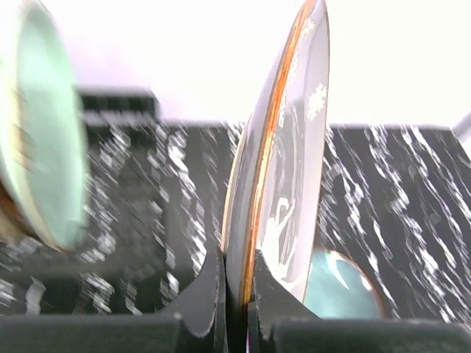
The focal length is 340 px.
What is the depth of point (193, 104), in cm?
67.0
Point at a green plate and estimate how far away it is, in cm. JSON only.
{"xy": [31, 103], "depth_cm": 28.1}
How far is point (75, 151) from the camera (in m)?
0.345
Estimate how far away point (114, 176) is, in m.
0.620
